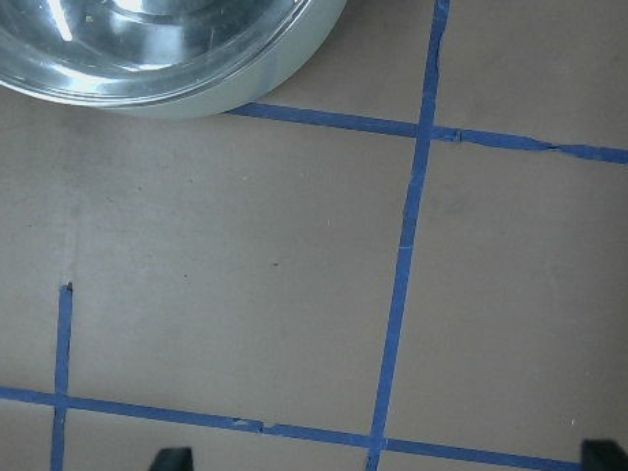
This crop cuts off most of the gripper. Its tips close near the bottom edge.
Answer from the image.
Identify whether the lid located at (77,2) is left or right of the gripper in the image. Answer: I'm going with left.
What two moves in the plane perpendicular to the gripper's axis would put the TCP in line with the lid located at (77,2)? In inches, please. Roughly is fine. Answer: Move 7 in left and 7 in up.
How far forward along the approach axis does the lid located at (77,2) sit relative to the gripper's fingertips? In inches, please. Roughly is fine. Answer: Still 10 in.
